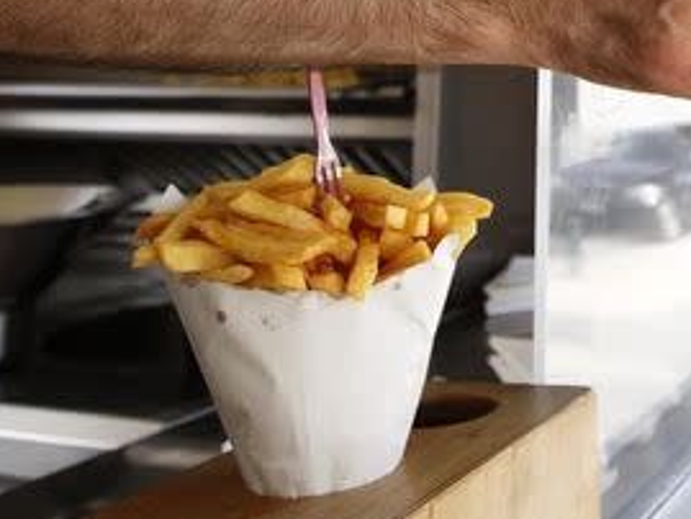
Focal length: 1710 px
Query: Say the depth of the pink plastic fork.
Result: 85 cm
